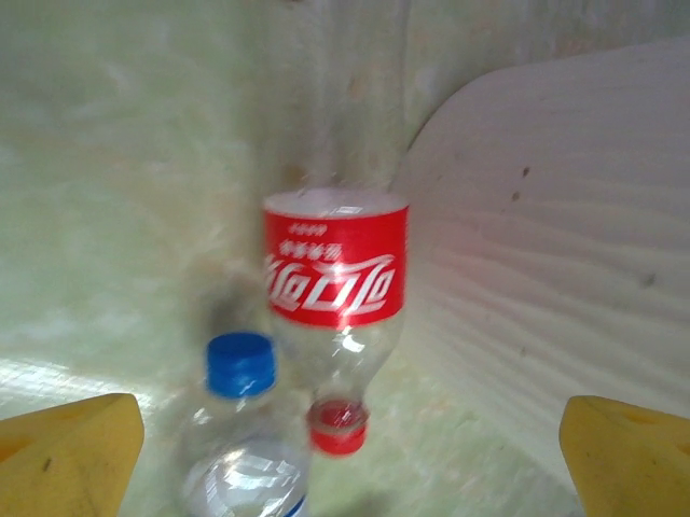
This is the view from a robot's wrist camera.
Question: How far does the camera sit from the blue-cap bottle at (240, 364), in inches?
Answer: Roughly 6.7 in

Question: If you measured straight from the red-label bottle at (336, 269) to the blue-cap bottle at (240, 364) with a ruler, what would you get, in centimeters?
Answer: Roughly 5.7 cm

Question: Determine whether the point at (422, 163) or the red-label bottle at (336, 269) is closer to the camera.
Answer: The red-label bottle at (336, 269)

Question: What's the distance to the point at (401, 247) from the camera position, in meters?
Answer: Roughly 0.171 m

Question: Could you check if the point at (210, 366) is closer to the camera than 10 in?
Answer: Yes

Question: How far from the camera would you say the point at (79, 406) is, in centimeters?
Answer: Roughly 8.3 cm

